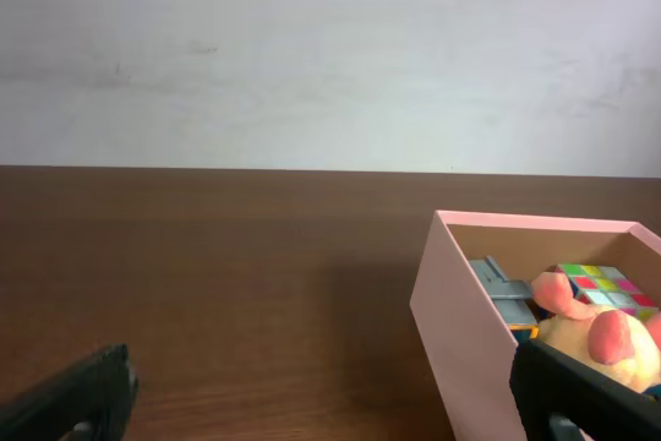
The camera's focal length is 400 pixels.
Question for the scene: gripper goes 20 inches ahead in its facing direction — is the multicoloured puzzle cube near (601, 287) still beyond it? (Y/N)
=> N
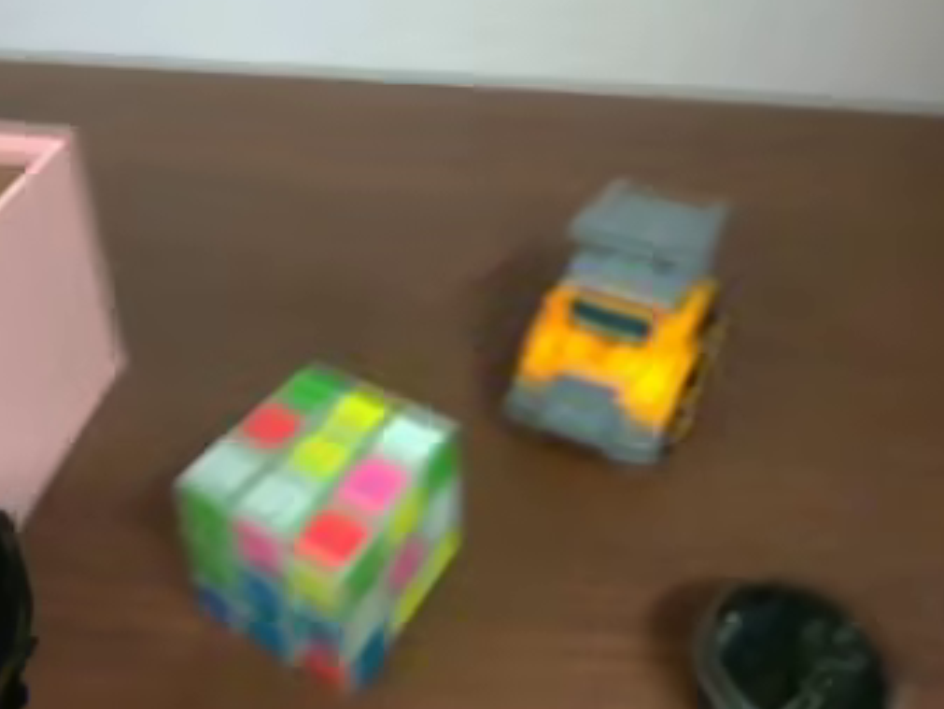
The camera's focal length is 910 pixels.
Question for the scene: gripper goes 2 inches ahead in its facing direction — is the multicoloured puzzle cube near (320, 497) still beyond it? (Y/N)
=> Y
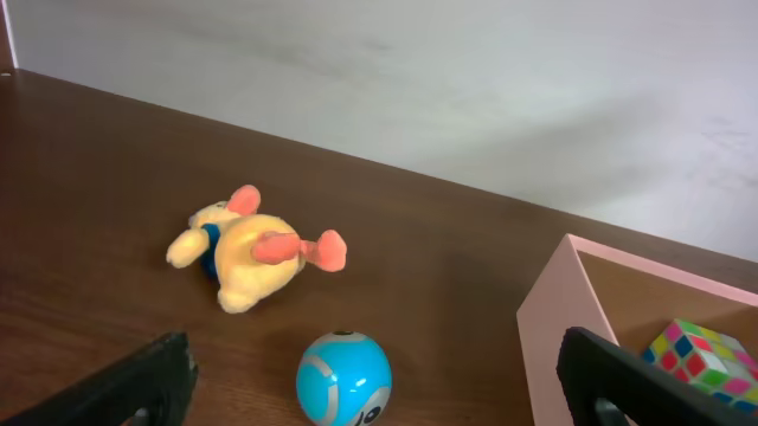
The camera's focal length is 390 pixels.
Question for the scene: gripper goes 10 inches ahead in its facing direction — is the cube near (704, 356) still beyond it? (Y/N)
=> N
